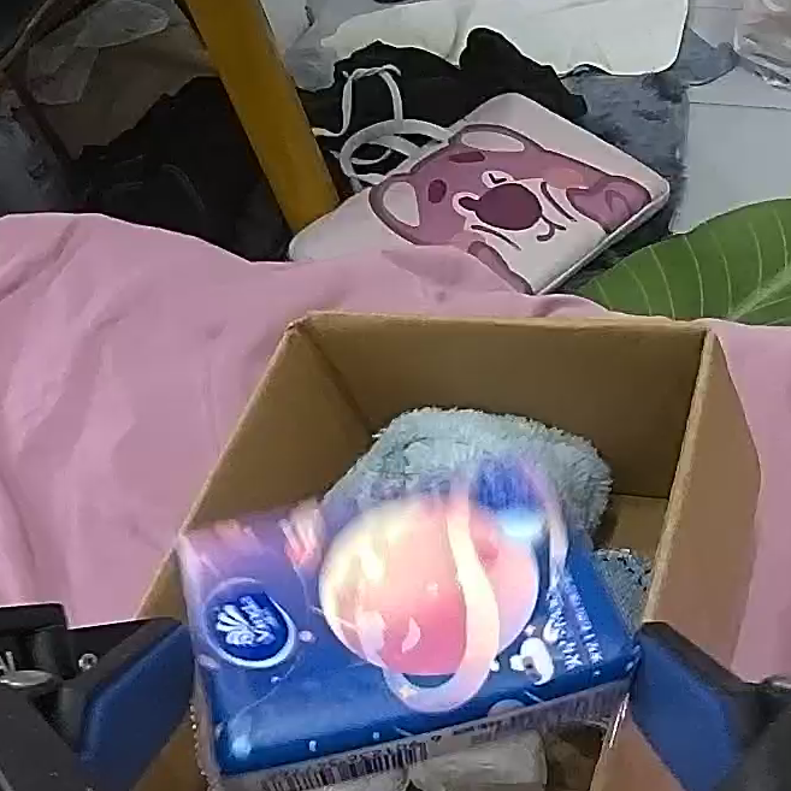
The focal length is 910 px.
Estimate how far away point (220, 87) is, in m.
1.190
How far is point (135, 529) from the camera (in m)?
0.396
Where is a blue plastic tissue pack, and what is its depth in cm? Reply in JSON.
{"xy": [384, 636], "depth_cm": 12.5}
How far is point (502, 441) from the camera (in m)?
0.280
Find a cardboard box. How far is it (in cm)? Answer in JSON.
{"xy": [645, 387], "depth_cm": 27.1}
